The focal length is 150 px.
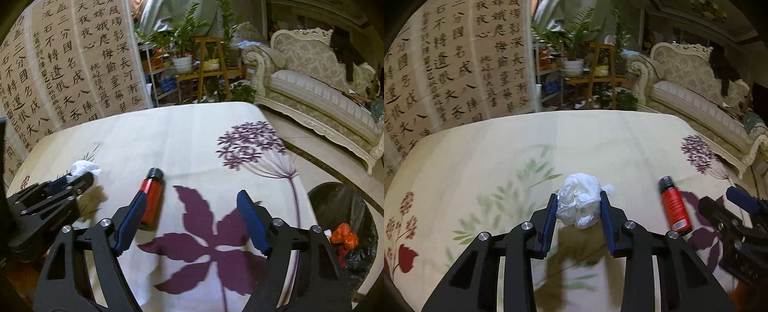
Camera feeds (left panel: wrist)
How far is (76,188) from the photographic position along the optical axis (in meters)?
0.119

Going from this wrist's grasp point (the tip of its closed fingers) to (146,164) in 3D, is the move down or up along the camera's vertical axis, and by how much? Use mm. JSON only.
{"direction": "up", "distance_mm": 24}

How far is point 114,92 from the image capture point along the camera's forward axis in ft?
2.557

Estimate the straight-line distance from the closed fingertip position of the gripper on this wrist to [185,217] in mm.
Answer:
31

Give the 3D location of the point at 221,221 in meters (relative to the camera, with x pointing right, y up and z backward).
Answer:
(0.028, -0.066, -0.134)

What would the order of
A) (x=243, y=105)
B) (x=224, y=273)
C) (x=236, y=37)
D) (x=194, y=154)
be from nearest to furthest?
(x=224, y=273) → (x=194, y=154) → (x=243, y=105) → (x=236, y=37)

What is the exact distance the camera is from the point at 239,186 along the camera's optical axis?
15.9 centimetres

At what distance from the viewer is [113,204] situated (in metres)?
0.156

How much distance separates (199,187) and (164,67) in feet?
4.099

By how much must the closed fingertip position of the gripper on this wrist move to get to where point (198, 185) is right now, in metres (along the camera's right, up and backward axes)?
(0.005, 0.001, -0.038)

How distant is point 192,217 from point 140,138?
0.165 m

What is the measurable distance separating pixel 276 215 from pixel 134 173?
18.3 cm

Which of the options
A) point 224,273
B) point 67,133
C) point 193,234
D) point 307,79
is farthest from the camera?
point 307,79

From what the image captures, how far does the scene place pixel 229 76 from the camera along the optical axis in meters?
2.090

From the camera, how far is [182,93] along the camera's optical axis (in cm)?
135.7

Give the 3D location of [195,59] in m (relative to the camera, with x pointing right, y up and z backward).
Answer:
(0.022, 0.770, -1.017)

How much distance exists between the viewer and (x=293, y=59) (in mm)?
1201

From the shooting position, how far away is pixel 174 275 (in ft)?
0.323

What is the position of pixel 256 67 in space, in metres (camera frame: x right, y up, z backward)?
(0.623, 0.853, -1.160)

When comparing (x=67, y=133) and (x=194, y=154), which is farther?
(x=67, y=133)

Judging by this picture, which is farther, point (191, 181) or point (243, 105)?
point (243, 105)

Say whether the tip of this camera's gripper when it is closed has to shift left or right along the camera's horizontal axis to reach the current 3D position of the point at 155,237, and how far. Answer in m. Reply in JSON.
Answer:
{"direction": "left", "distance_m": 0.037}

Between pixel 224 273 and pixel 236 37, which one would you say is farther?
pixel 236 37

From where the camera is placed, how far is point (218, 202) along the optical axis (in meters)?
0.150

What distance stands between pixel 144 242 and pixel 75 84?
2.920 ft

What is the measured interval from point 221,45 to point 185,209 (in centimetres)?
112.8

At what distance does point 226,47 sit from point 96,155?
1.127 metres
